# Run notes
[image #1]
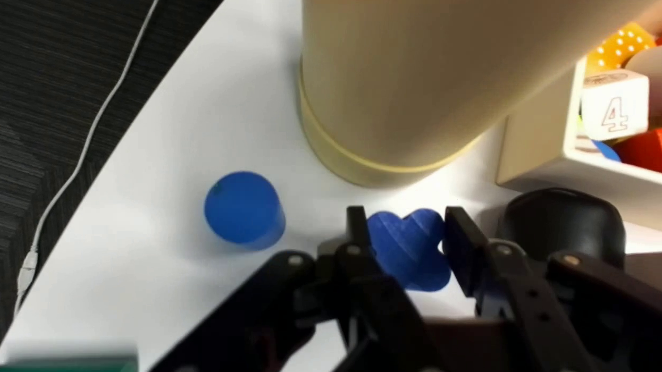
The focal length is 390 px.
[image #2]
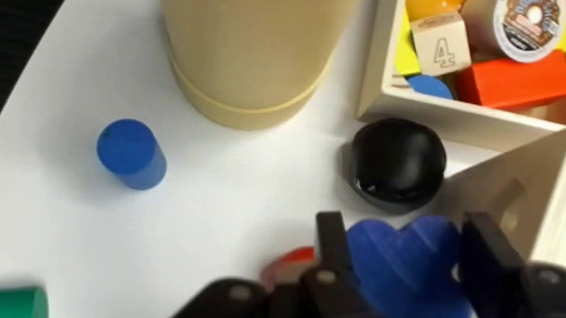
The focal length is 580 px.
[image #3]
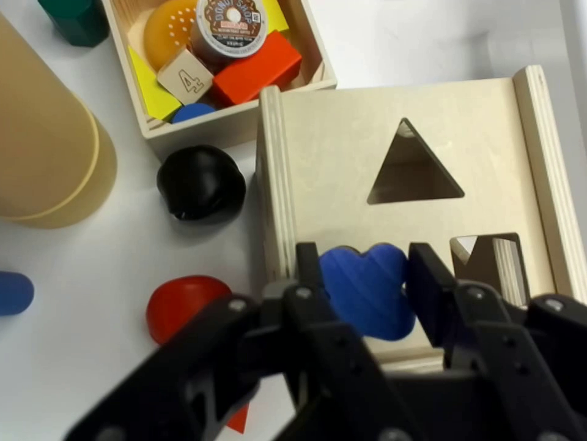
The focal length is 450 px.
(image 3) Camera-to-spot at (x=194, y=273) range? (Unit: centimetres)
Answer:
approximately 33.2cm
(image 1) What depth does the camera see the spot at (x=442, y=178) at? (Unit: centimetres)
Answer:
approximately 22.9cm
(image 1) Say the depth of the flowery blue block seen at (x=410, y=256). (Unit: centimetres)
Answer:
approximately 16.9cm
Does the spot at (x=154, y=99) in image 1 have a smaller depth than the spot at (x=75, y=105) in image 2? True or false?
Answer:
true
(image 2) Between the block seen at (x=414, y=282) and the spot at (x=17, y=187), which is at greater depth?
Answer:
the spot at (x=17, y=187)
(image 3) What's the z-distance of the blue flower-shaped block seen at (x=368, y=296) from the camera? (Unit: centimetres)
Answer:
approximately 16.8cm
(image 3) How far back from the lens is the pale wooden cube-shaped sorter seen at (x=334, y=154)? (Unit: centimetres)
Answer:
approximately 21.4cm
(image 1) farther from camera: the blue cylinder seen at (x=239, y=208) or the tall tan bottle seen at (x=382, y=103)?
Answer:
the blue cylinder
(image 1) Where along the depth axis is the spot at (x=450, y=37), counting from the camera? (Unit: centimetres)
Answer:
approximately 8.2cm
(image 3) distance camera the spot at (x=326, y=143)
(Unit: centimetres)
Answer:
approximately 21.4cm
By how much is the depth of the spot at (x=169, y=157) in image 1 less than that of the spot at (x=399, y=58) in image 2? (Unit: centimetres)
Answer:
13.6cm
